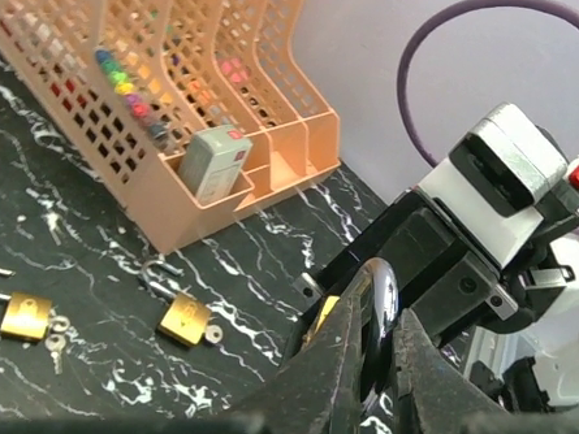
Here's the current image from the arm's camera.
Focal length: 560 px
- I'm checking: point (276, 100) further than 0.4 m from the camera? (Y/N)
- Y
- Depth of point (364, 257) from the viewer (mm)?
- Close to 279 mm.
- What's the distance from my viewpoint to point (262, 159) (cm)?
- Looks like 70.2 cm.
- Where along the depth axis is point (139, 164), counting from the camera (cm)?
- 59.4 cm, roughly.
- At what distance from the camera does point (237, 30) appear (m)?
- 0.784 m from the camera.
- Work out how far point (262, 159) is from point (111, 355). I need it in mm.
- Just about 290 mm.
